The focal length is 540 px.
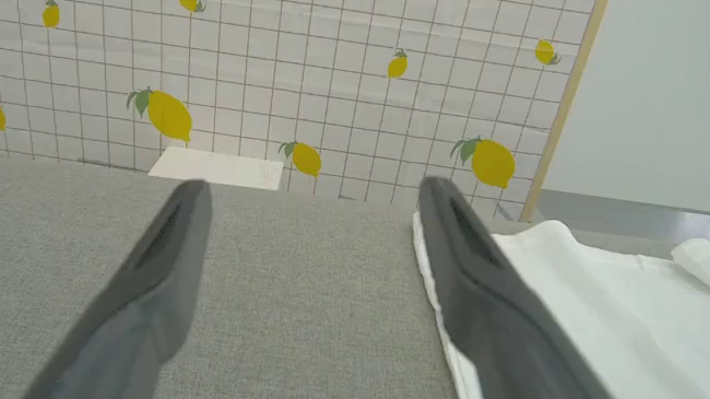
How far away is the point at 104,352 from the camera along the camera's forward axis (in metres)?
0.070

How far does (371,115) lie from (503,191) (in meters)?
0.292

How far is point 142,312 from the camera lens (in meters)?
0.078

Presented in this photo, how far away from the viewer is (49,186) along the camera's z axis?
0.412 metres

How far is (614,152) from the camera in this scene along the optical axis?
1183 millimetres

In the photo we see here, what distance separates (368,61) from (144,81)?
1.306 feet

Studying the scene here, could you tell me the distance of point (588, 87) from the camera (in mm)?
1102

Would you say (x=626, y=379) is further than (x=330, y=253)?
No

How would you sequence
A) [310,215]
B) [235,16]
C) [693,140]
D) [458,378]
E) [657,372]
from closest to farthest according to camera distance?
[458,378]
[657,372]
[310,215]
[235,16]
[693,140]

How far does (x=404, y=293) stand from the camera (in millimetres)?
363

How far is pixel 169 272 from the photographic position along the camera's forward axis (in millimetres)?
84

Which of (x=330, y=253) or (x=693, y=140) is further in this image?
(x=693, y=140)

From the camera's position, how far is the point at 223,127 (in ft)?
3.134

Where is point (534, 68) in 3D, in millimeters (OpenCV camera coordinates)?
(299, -221, 912)

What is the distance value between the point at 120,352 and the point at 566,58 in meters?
0.952

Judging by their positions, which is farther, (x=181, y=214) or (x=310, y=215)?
(x=310, y=215)

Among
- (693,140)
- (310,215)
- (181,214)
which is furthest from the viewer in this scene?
(693,140)

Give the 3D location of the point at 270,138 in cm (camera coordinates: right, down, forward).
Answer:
(-15.6, -11.4, 96.7)

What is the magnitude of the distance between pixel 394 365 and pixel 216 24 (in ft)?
2.349

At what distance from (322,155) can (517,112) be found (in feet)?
1.148

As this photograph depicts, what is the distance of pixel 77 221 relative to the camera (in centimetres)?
37.4

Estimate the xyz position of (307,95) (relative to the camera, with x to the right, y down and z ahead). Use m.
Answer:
(-0.084, -0.184, 0.927)

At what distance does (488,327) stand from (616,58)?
114.8cm
